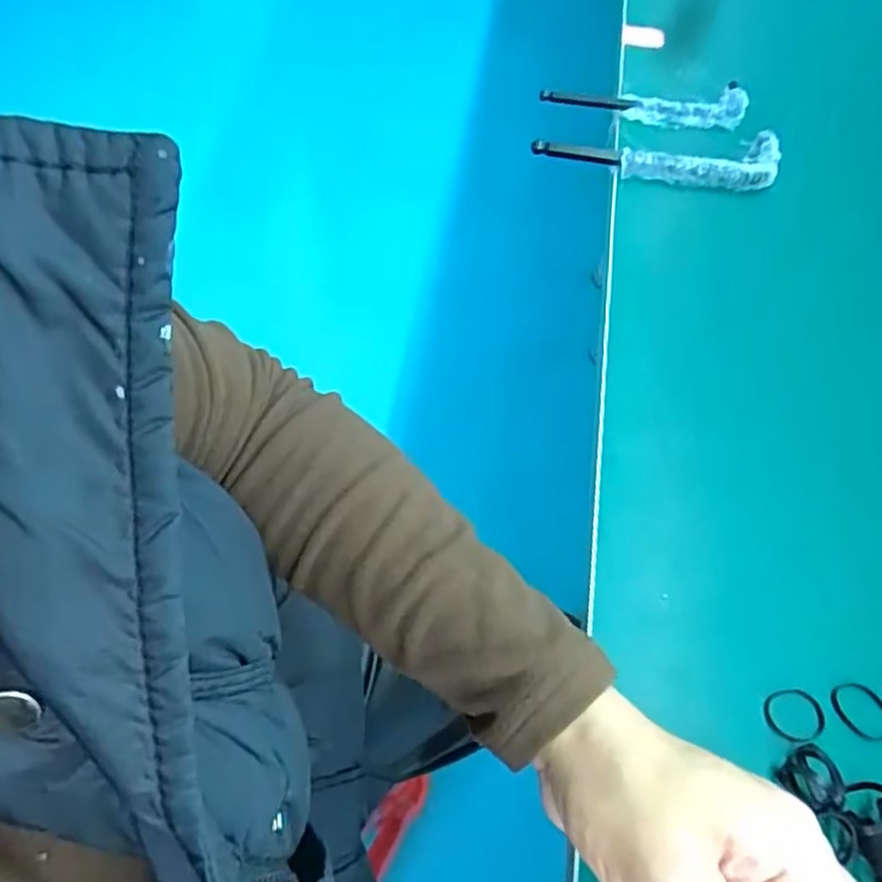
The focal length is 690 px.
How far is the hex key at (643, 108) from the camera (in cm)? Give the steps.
Opposite edges: (541, 101), (745, 90)
Real size ≈ 15.8 cm
Apparent size = √((745 − 541)² + (101 − 90)²) = 204 px
Depth = focal length × real size ÷ apparent size = 690 × 15.8 ÷ 204 = 53.4 cm
